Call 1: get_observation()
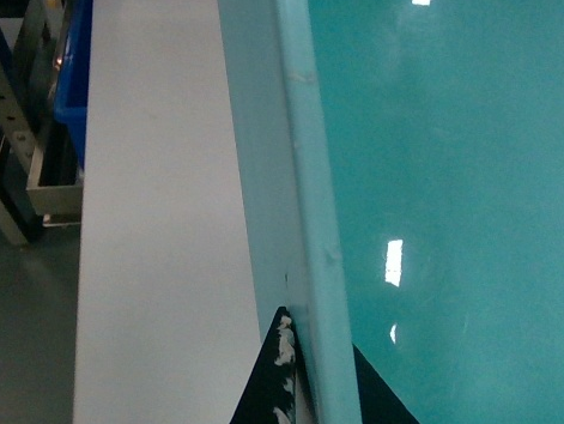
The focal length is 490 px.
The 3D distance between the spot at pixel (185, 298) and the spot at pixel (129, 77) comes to twenty-three centimetres.
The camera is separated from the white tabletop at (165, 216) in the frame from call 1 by thirty-eight centimetres.
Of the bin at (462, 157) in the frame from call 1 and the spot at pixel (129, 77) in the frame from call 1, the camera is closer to the bin at (462, 157) in the frame from call 1.
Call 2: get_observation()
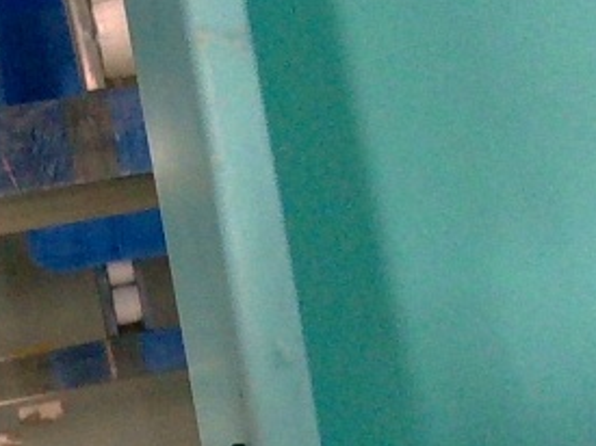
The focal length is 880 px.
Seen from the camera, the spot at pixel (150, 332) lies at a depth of seventy centimetres.
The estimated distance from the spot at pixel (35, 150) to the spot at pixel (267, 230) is twenty-seven centimetres.
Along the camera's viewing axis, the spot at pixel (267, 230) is six centimetres out.
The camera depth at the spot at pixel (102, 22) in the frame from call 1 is forty-eight centimetres.
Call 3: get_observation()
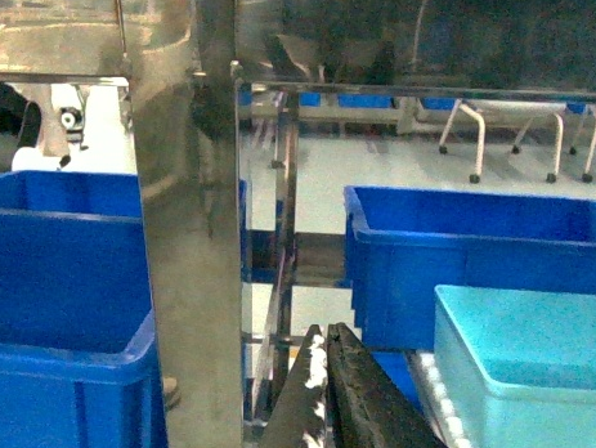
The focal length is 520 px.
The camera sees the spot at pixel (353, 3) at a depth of sixteen centimetres.
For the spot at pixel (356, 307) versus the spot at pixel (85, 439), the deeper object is the spot at pixel (356, 307).
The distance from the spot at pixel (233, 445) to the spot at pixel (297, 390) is eighteen centimetres.
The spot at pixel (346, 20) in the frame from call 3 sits sixteen centimetres from the camera.
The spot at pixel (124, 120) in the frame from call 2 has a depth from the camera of thirty-three centimetres.
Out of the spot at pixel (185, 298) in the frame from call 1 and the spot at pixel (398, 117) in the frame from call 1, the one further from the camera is the spot at pixel (185, 298) in the frame from call 1.
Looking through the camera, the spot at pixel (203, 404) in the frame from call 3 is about twenty-three centimetres away.
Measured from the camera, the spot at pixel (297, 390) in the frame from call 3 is eight centimetres away.
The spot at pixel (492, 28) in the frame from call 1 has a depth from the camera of eighteen centimetres.
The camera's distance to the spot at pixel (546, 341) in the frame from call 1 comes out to eighteen centimetres.
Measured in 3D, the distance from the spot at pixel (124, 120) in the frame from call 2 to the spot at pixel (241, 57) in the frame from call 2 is twenty-eight centimetres.
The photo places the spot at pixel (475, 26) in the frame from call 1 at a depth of eighteen centimetres.
